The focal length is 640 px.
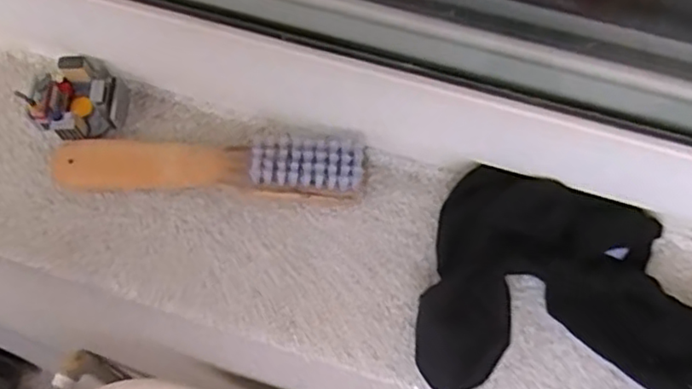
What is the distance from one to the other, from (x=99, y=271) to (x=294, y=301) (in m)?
0.128

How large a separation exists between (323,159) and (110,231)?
0.149 metres

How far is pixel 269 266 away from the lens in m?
0.405

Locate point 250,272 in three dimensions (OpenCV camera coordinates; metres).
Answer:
(-0.061, 0.049, 0.402)

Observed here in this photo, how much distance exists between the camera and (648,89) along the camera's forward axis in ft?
1.204

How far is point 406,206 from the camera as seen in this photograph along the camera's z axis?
1.381 feet

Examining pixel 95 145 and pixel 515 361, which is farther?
pixel 95 145

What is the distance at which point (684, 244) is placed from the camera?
406mm

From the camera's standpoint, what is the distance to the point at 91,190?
0.424 meters

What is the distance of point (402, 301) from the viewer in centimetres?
39.5

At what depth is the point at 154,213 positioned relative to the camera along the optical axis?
1.391ft

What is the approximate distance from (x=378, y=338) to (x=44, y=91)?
0.271m

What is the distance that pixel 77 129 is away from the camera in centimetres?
42.0

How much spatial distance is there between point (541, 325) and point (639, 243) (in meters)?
0.075

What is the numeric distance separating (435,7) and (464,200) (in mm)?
114

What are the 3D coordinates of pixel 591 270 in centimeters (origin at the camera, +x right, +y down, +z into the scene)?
(14.1, 4.4, 36.6)

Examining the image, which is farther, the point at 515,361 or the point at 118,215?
the point at 118,215

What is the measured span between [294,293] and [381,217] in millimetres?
75

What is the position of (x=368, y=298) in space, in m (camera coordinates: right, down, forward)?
(0.014, 0.064, 0.396)

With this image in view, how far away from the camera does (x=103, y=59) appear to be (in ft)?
1.399

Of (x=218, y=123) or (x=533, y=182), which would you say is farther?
(x=218, y=123)
